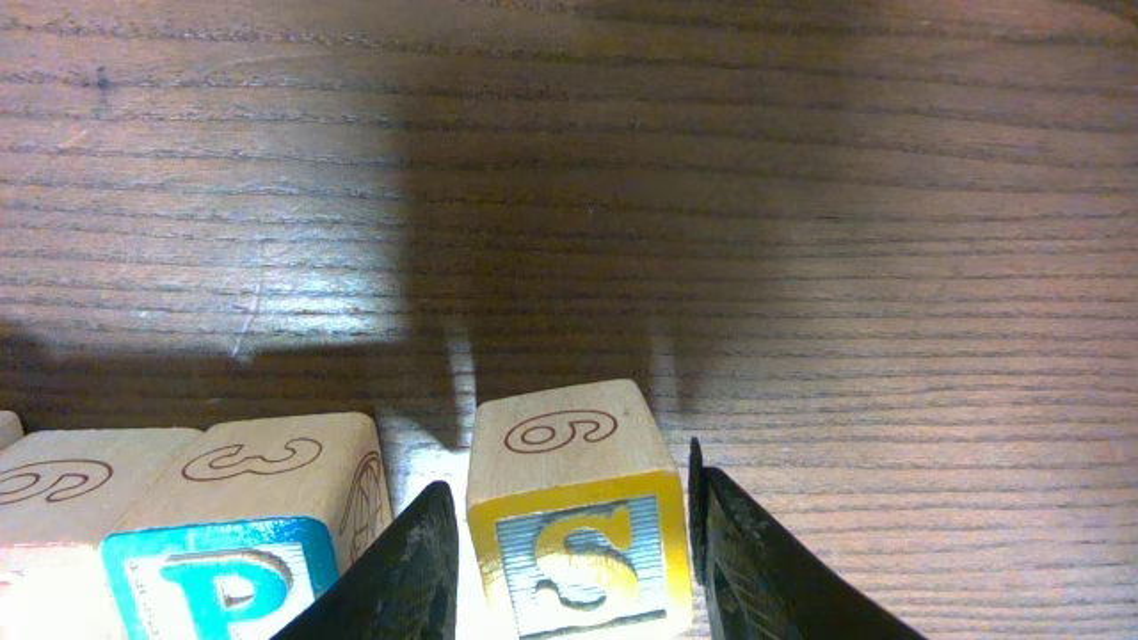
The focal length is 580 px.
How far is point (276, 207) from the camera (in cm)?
9.2
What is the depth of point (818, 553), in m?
0.123
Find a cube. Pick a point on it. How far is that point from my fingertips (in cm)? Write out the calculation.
Where the fingertips would meet: pixel (562, 529), depth ≈ 9.5 cm
Cube: pixel (575, 491), depth ≈ 7.7 cm
Ahead = object depth − fingertip depth = 7.7 − 9.5 = -1.8 cm
Right of the fingertips ≈ 0.2 cm
Down from the fingertips ≈ -1.2 cm
Distance = √(ahead² + right² + down²) = √((-1.8)² + 0.2² + (-1.2)²) = 2.2 cm
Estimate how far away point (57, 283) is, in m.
0.092
